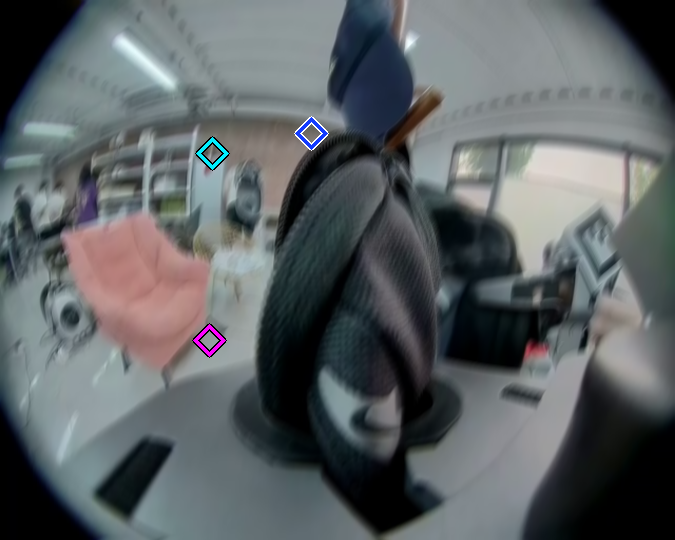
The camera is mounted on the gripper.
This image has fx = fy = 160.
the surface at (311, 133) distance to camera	7.8 feet.
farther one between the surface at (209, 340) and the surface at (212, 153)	The surface at (212, 153).
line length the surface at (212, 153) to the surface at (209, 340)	10.2 feet.
